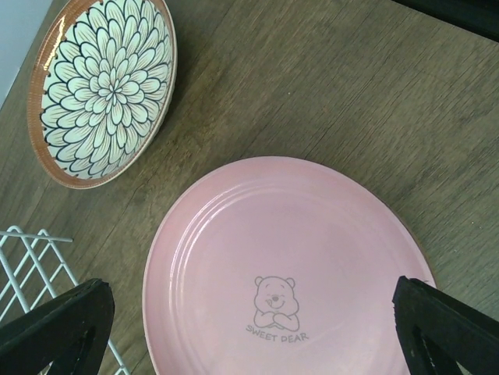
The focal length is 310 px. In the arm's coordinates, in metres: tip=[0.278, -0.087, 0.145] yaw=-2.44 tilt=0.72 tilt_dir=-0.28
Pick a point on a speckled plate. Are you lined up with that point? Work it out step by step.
Speckled plate: pixel (103, 78)
Spot straight below the gripper: (330, 263)
Gap right in the image ≈ -0.234 m
Gap up in the image ≈ 0.182 m
Image right, in the arm's axes = (cos(yaw), sin(yaw)) = (cos(-2.44), sin(-2.44)) = (-0.764, -0.645)
Image up, in the arm's axes = (-sin(yaw), cos(yaw)) = (0.645, -0.764)
Move = gap right * image right + gap up * image up = -0.234 * (-0.764, -0.645) + 0.182 * (0.645, -0.764) = (0.296, 0.012) m
Goal = tip + move = (0.278, -0.087) + (0.296, 0.012) = (0.574, -0.075) m
Length of the move = sqrt(0.296^2 + 0.012^2) = 0.296 m
Lined up (within 0.02 m)? 0.296 >= 0.02, so no
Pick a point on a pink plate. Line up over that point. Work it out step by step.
Pink plate: pixel (277, 259)
Spot straight below the gripper: (330, 263)
Gap right in the image ≈ -0.036 m
Gap up in the image ≈ 0.001 m
Image right, in the arm's axes = (cos(yaw), sin(yaw)) = (cos(-2.44), sin(-2.44)) = (-0.764, -0.645)
Image up, in the arm's axes = (-sin(yaw), cos(yaw)) = (0.645, -0.764)
Move = gap right * image right + gap up * image up = -0.036 * (-0.764, -0.645) + 0.001 * (0.645, -0.764) = (0.028, 0.022) m
Goal = tip + move = (0.278, -0.087) + (0.028, 0.022) = (0.306, -0.065) m
Length of the move = sqrt(0.028^2 + 0.022^2) = 0.036 m
Lined up before moving (within 0.02 m)? 0.036 >= 0.02, so no
